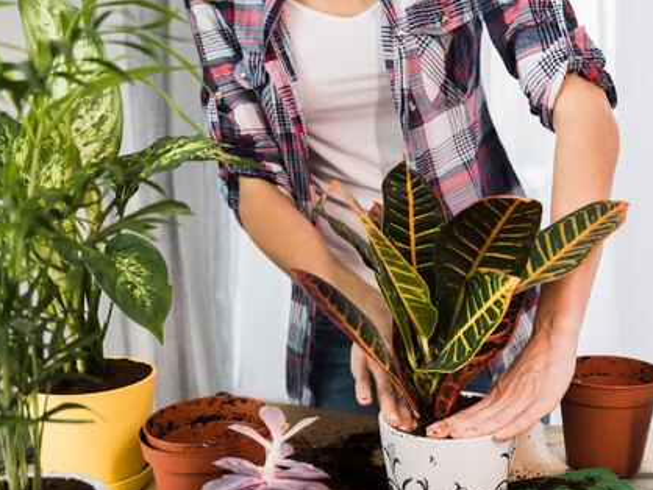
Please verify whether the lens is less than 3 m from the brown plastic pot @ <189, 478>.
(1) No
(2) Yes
(2) Yes
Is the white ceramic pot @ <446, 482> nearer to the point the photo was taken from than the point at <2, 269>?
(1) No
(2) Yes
(1) No
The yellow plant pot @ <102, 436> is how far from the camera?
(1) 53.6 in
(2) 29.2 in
(1) 53.6 in
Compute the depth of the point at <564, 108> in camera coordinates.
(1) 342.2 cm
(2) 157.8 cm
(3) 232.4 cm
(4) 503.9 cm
(2) 157.8 cm
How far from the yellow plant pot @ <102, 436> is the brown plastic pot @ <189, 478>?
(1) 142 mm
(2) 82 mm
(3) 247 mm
(1) 142 mm
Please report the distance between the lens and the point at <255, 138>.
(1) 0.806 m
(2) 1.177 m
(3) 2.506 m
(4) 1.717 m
(4) 1.717 m
